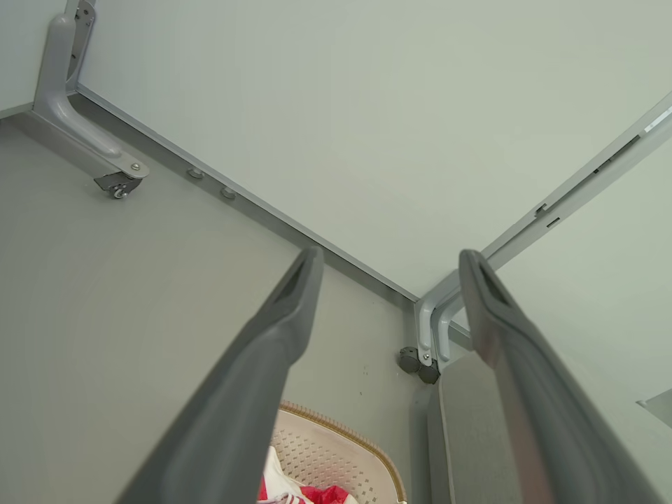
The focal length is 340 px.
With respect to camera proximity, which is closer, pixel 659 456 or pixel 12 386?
pixel 12 386

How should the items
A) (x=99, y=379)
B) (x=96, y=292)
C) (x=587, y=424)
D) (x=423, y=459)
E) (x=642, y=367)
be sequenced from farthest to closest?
1. (x=642, y=367)
2. (x=423, y=459)
3. (x=96, y=292)
4. (x=99, y=379)
5. (x=587, y=424)

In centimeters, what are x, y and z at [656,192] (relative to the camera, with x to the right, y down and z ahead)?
(73.6, -13.6, 68.3)

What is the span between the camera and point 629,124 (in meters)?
0.616

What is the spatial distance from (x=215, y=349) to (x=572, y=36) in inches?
33.36

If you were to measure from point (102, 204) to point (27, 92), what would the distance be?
0.212 metres

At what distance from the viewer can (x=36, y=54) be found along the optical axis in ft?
1.818

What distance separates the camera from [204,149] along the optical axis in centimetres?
77.6

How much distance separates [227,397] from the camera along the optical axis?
2.56 inches

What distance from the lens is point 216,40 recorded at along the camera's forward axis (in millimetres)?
639

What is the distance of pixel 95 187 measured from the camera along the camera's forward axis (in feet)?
2.284

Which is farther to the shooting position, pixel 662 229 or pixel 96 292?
pixel 662 229

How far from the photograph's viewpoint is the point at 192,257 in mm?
720

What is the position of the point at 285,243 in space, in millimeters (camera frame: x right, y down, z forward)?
(-126, -22, 910)

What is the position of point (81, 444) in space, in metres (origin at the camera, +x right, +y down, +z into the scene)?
(-0.314, 0.239, 0.453)

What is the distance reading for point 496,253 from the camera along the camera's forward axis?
84.0 centimetres

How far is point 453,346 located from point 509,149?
0.589m

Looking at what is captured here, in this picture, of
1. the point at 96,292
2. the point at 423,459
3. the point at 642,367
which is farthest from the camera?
the point at 642,367

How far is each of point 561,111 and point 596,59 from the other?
0.106 m

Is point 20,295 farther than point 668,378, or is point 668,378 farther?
point 668,378

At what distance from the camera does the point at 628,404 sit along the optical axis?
2.011 ft

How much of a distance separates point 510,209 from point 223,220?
2.224 feet

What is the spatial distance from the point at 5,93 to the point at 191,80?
0.282m
